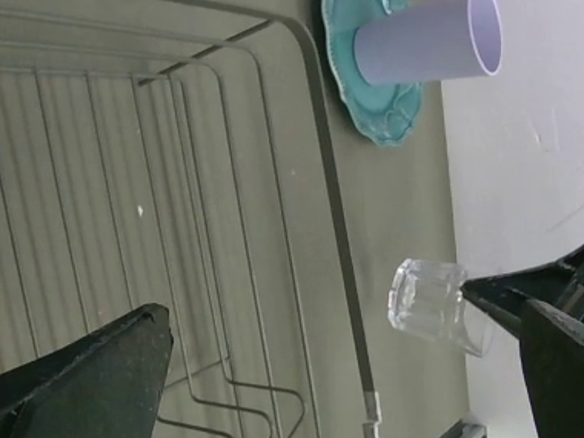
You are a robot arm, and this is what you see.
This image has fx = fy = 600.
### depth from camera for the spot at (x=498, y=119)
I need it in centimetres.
78.9

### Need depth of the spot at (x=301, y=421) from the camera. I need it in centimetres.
49.7

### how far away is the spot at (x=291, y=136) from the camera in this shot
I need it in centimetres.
52.8

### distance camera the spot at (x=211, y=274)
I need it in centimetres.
43.9

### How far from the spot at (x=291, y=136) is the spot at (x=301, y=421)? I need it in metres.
0.244

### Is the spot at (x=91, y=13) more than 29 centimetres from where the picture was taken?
Yes.

